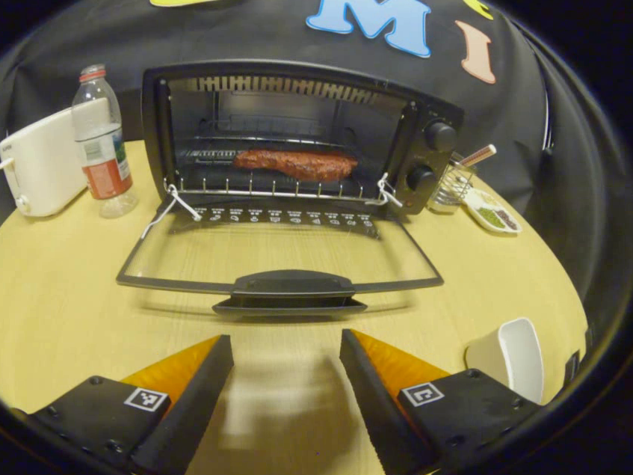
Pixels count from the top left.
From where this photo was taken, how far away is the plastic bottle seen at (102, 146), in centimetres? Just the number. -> 16.6
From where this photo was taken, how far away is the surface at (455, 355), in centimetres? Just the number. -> 17.5
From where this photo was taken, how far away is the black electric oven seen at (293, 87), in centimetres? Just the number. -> 18.0
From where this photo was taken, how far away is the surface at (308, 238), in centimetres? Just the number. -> 27.3
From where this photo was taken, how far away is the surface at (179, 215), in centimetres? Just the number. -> 25.8
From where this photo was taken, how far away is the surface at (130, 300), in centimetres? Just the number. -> 16.1
